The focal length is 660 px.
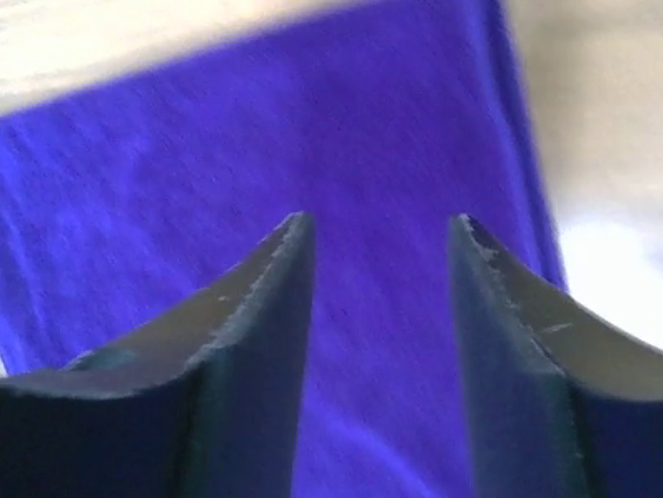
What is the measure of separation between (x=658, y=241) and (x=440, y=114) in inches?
3.21

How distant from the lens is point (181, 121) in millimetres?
265

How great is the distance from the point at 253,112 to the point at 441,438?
0.474 feet

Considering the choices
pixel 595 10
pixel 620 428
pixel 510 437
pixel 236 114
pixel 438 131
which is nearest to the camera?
pixel 620 428

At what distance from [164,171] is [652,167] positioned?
0.19m

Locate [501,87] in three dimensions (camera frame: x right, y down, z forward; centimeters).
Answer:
(5.5, -5.3, 20.3)

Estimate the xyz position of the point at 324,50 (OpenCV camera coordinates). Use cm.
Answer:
(-0.2, -7.2, 22.8)

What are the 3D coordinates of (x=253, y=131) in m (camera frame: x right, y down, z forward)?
(-0.030, -0.047, 0.250)

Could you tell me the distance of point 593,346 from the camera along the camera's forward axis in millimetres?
75

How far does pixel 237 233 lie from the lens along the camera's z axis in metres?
0.27

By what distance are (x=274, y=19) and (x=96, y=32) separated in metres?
0.10

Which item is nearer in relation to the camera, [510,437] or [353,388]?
[510,437]

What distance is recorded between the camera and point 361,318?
0.25 metres

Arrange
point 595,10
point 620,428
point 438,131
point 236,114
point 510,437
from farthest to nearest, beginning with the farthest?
point 236,114 > point 438,131 > point 595,10 > point 510,437 > point 620,428

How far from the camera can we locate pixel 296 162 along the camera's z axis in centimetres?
24.5

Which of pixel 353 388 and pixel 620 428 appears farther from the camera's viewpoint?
pixel 353 388

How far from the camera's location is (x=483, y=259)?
11.2cm

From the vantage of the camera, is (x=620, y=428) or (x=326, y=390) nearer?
(x=620, y=428)

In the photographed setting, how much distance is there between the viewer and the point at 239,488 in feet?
0.27

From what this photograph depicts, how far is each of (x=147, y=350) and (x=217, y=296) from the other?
0.03 m

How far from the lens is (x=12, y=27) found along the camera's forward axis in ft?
1.03

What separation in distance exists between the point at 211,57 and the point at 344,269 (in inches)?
3.81

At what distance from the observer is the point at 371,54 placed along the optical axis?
22.0cm
